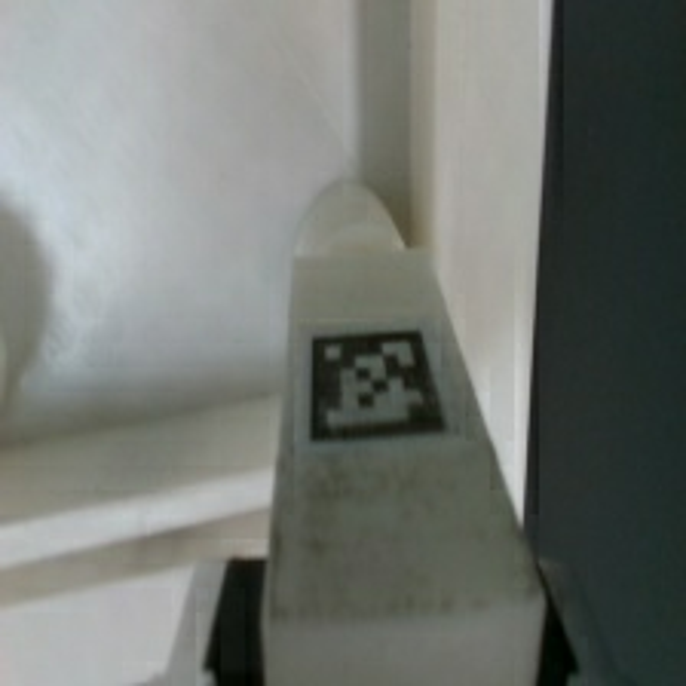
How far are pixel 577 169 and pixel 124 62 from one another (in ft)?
0.428

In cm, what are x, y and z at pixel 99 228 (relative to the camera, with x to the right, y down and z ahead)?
(-6.9, -1.7, 13.5)

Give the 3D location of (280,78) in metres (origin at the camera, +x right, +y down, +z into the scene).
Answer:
(-0.018, -0.040, 0.131)

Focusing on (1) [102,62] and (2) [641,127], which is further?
(2) [641,127]

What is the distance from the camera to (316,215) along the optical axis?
0.440ft

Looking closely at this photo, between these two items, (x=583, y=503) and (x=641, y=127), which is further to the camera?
(x=583, y=503)

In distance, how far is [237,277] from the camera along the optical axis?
14.1 cm

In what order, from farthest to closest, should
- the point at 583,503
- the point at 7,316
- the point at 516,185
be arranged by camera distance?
the point at 583,503 > the point at 7,316 > the point at 516,185

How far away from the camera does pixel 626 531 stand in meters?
0.179

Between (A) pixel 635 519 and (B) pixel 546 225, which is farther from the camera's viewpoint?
(A) pixel 635 519

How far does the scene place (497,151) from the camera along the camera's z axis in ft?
0.372

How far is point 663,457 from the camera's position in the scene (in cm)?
17.4

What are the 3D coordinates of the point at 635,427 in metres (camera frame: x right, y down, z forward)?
(0.101, 0.018, 0.170)

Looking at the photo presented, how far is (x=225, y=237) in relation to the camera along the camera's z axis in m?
0.139

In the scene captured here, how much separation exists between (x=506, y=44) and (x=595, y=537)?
4.67 inches

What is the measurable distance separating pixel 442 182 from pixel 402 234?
0.030m

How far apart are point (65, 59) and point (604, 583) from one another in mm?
202

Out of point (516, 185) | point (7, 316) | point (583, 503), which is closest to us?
point (516, 185)

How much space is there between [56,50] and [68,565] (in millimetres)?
75

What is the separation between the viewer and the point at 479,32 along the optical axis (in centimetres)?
10.7

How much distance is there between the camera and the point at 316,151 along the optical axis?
13.7 cm

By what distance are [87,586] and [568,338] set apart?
15.0cm

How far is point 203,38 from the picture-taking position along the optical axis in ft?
0.418
